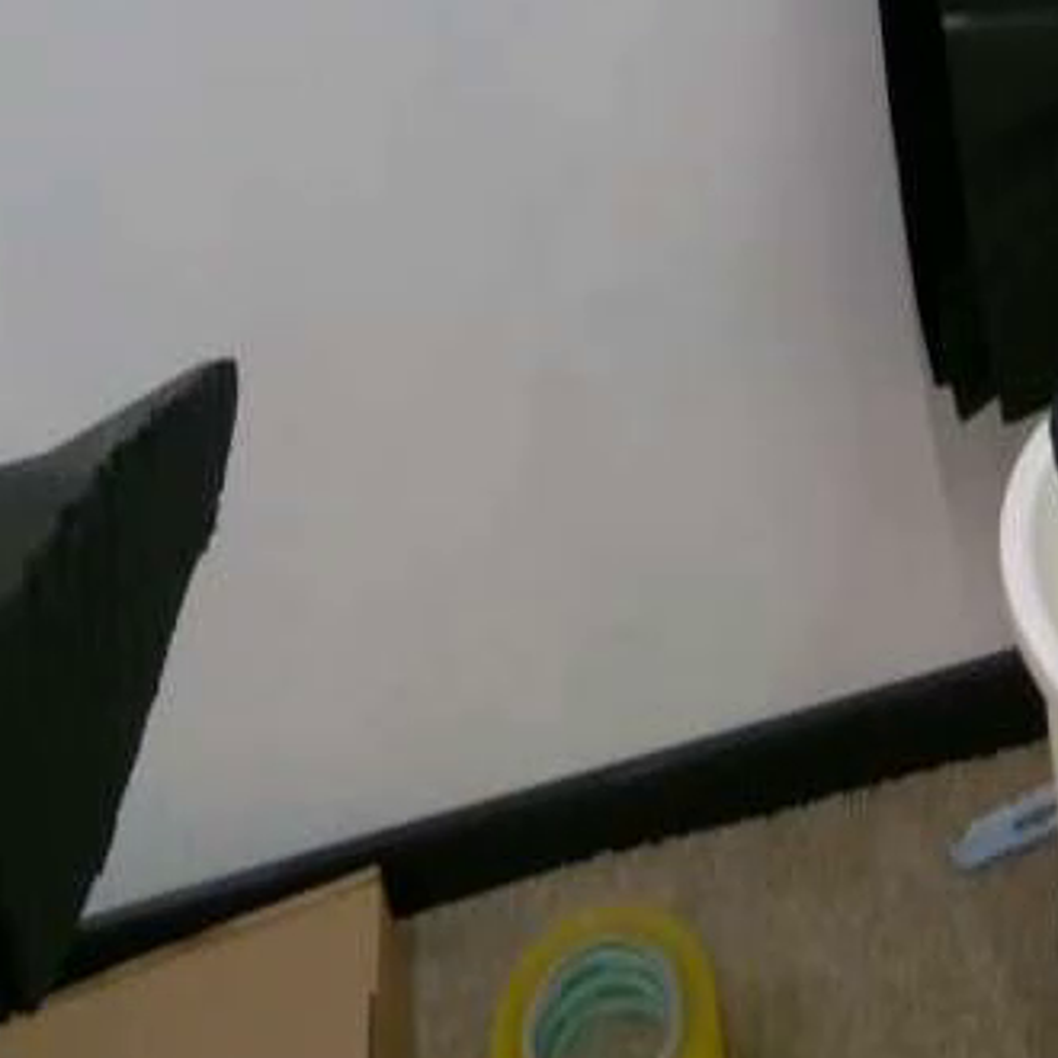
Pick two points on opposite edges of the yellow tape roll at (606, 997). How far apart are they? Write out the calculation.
Real size ≈ 11.8 cm
Edges: (501, 997), (716, 997)
Size in the image = 716 - 501 = 215 px
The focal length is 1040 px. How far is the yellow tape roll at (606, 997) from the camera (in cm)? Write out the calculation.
Distance from the camera = focal length × real size / size in the image = 1040 × 11.8 / 215 = 57.1 cm
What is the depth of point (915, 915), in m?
0.598
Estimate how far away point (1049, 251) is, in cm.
49.9
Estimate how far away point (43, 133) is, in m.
0.537
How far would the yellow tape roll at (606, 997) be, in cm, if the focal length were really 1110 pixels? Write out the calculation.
Distance from the camera = focal length × real size / size in the image = 1110 × 11.8 / 215 = 60.9 cm
